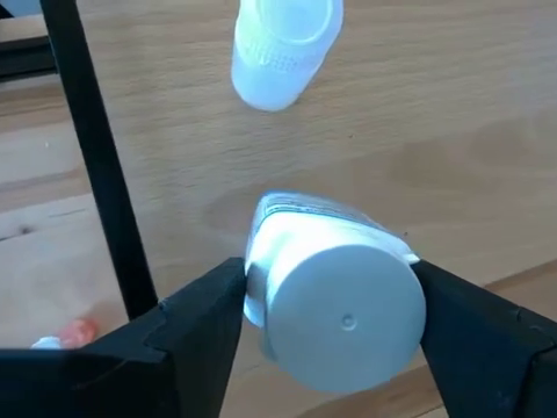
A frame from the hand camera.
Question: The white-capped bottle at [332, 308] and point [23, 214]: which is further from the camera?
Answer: point [23, 214]

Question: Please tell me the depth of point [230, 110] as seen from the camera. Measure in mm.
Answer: 173 mm

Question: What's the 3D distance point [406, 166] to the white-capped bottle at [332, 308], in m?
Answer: 0.124 m

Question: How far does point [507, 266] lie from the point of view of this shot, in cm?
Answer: 19.2 cm

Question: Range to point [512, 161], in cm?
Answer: 19.3 cm

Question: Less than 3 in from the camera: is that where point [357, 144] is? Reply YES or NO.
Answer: NO

